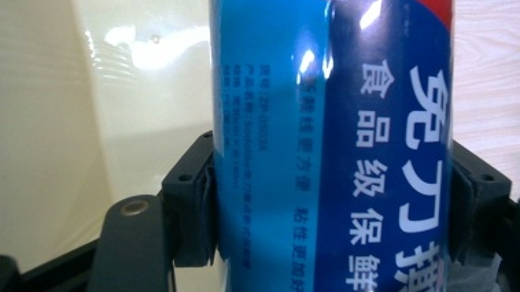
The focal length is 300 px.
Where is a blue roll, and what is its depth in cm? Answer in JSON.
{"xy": [329, 129], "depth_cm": 5.6}
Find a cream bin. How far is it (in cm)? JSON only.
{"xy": [103, 102], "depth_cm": 30.9}
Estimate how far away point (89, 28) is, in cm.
29.7
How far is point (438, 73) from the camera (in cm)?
6.0
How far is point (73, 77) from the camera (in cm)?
27.9
